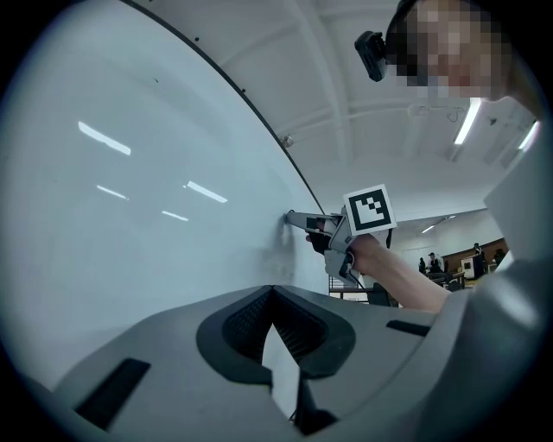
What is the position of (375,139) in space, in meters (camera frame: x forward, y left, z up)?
(2.205, -2.192, 1.809)

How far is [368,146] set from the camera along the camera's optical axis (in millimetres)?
2406

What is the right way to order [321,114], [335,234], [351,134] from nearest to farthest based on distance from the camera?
[335,234], [321,114], [351,134]

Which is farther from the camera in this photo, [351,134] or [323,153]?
[323,153]

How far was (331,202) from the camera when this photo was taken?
3271mm

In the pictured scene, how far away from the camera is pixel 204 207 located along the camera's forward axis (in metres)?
0.13

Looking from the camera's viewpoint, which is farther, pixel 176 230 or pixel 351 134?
pixel 351 134

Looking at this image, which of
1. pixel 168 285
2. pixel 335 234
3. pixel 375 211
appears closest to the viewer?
pixel 168 285

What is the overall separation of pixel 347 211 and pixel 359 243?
6.6 cm

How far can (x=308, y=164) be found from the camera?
3077 millimetres

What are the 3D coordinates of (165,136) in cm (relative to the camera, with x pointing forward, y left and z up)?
(9.2, 10.9, 8.3)

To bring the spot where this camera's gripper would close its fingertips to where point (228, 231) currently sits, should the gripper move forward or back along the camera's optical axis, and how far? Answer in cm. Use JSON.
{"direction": "forward", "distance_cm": 4.0}

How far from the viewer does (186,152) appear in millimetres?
113

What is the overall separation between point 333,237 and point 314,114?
266.1 centimetres

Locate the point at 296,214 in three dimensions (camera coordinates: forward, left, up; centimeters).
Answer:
(26.1, -4.1, 1.3)

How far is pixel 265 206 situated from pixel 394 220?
0.20m

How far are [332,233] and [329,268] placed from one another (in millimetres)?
63

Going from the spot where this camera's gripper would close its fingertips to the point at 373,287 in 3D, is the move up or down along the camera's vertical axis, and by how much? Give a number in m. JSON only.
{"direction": "down", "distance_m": 1.041}

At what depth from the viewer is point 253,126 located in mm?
236

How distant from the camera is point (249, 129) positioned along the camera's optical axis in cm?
22.2

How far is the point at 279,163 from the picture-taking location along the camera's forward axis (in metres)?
0.32

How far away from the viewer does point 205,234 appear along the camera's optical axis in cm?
12.3

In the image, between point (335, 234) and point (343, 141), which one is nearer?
point (335, 234)

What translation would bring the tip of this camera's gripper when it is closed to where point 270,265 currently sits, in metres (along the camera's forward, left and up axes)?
(0.102, 0.019, -0.022)

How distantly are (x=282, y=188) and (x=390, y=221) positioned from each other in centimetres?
22.7

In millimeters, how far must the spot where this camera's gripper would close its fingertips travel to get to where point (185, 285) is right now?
90

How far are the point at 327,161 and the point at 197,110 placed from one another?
3406 mm
